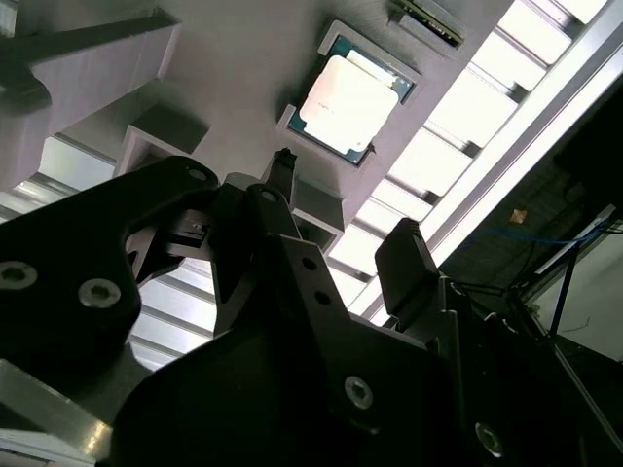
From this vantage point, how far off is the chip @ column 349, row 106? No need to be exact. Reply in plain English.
Approximately 206 mm.
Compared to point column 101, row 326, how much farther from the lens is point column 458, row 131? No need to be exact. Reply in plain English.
Something like 174 mm.
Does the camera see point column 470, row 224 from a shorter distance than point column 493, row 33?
No
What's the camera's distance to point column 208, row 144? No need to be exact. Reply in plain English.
234 mm or so.
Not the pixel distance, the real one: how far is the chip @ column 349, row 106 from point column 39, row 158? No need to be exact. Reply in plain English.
Around 147 mm.
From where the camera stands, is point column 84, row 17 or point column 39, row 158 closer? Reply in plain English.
Point column 39, row 158 is nearer the lens.
